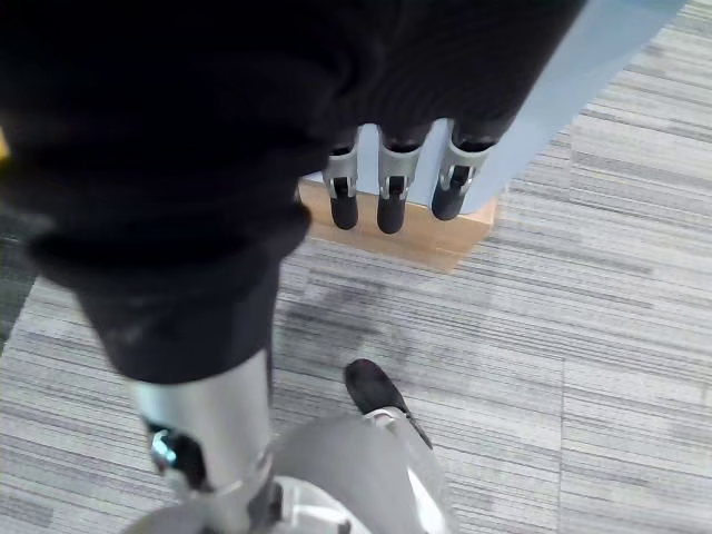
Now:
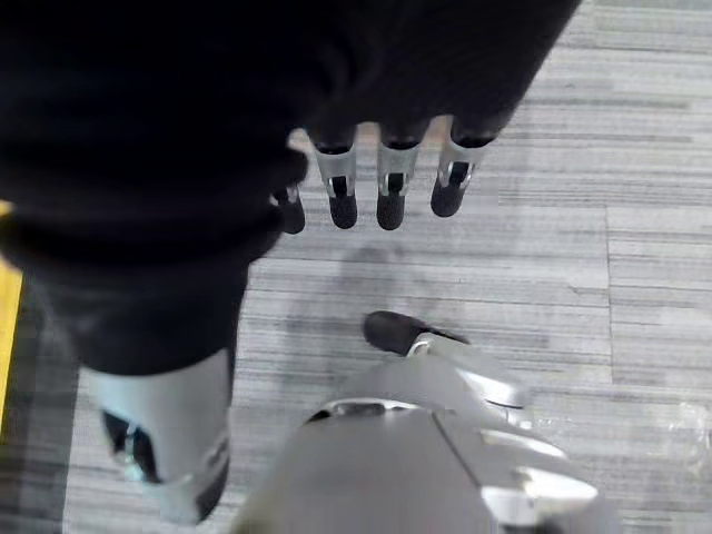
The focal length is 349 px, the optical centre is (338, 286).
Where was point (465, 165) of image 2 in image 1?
on the gripper
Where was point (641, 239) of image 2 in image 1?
[596, 402]
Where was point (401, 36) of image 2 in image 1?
on the gripper
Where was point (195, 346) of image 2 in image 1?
on the gripper
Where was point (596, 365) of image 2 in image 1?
out of view
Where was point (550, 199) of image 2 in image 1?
[509, 342]
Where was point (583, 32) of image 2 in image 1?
[557, 186]
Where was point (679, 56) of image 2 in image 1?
[647, 221]
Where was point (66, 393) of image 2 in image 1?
out of view
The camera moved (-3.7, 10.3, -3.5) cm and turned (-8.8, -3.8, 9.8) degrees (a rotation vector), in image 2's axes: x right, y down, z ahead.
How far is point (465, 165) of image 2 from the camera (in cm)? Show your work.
Match in image 1: it moves with the camera, so can't triangulate
Depth by eye ~ 13.4 cm
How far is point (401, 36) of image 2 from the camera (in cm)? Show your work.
Match in image 1: it moves with the camera, so can't triangulate
Depth by eye ~ 6.3 cm
